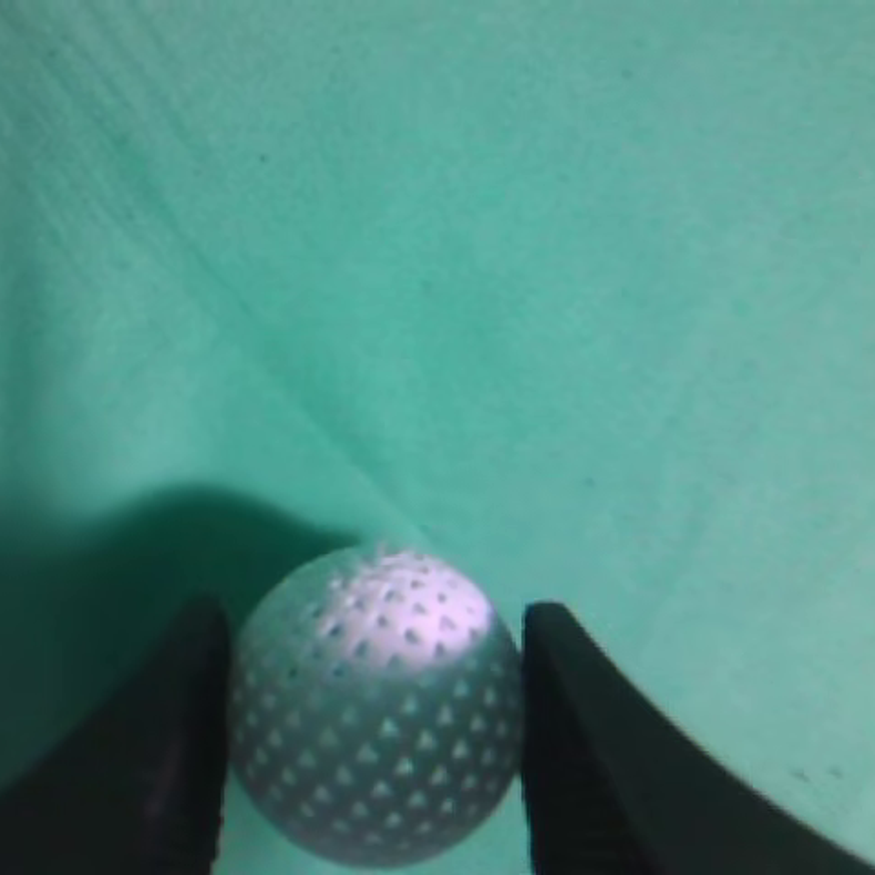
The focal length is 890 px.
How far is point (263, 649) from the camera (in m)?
0.106
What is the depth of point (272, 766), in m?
0.101
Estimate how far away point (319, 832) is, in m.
0.101
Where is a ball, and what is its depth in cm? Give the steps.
Pixel: (376, 697)
Endpoints: (230, 707), (522, 707)
Size in pixels = 522 - 230 = 292 px
True size: about 3.4 cm
Depth = focal length * true size / size in pixels = 890 * 3.4 / 292 = 10.4 cm
